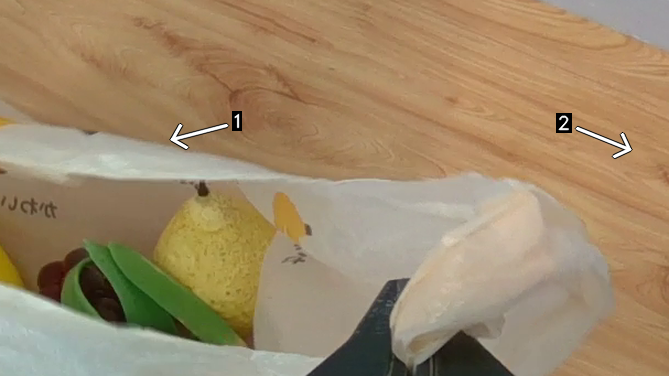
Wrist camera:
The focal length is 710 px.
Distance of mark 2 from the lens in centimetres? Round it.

45

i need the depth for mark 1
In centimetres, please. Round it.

47

